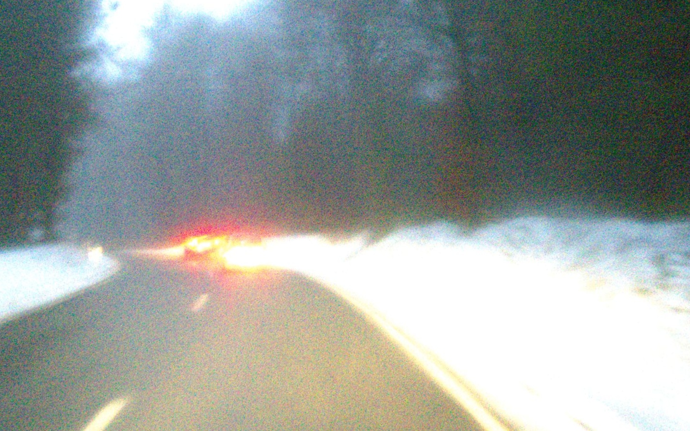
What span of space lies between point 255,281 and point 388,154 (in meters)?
11.4

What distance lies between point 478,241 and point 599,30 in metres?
6.82

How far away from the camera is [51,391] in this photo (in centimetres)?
722

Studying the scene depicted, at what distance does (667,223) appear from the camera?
12515 mm

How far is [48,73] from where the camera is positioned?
3105 cm

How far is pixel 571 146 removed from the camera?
64.0 feet

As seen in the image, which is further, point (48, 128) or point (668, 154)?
point (48, 128)

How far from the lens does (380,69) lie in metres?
27.0

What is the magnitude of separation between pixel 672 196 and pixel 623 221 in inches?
49.5

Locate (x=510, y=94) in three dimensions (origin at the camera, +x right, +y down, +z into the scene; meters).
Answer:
(5.54, -3.87, 26.18)

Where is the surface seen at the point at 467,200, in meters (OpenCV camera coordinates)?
(3.59, -0.40, 22.74)

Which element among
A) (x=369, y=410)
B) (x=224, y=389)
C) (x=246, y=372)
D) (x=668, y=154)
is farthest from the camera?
(x=668, y=154)

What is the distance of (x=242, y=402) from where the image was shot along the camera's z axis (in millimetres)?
6782

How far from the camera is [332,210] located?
150 ft

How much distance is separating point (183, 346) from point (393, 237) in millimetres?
21367

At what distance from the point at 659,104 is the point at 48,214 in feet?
114

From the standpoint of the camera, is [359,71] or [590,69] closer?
[590,69]

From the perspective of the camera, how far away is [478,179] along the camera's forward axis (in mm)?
22644

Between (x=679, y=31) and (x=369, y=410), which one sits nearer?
(x=369, y=410)

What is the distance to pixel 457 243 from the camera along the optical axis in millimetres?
21258

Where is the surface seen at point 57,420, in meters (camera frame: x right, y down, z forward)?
(-2.29, 1.55, 6.09)

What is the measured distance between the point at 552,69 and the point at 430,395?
1307cm

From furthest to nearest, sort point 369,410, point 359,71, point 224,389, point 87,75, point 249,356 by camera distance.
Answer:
point 87,75
point 359,71
point 249,356
point 224,389
point 369,410
